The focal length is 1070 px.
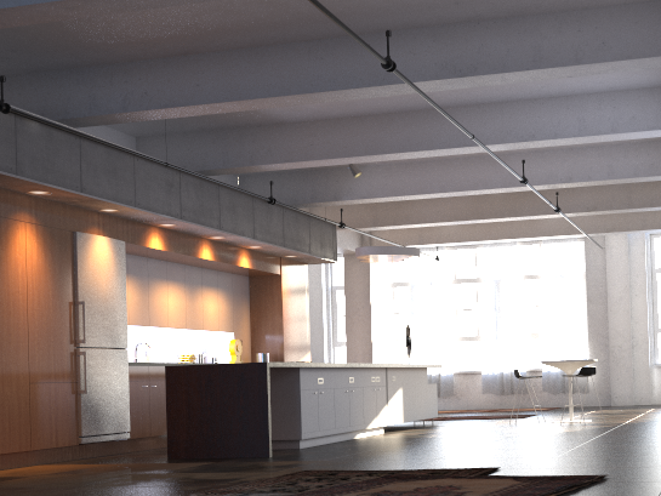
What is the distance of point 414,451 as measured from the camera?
35.2 feet

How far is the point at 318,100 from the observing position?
10.7m

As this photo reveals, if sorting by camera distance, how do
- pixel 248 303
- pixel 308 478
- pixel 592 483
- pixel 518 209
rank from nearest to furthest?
1. pixel 592 483
2. pixel 308 478
3. pixel 248 303
4. pixel 518 209

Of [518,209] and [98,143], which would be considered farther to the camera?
[518,209]

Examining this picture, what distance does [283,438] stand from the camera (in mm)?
11982

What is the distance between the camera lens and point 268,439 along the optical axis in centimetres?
1084

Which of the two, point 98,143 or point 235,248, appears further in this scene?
point 235,248

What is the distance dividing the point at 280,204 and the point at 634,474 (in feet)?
29.9

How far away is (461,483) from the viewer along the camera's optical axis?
22.9 ft

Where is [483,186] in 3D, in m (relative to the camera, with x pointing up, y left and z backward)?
(0.91, -2.23, -15.70)

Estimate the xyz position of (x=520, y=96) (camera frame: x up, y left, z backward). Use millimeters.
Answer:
(1756, -2204, -12498)

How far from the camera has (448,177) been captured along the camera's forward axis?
15903 millimetres

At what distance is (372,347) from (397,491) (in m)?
15.4

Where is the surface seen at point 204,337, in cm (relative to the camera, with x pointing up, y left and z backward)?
(-134, 185, -1617)

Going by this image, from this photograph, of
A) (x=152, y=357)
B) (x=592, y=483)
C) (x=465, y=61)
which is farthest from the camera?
(x=152, y=357)

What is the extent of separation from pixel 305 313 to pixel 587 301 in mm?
8217

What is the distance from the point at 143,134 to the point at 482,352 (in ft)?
39.6

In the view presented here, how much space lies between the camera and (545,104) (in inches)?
494

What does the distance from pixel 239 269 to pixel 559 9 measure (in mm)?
7771

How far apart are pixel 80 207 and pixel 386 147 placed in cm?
361

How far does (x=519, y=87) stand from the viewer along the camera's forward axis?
12138 mm

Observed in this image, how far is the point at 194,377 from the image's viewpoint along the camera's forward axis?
11203mm

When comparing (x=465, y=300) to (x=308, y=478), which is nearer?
(x=308, y=478)
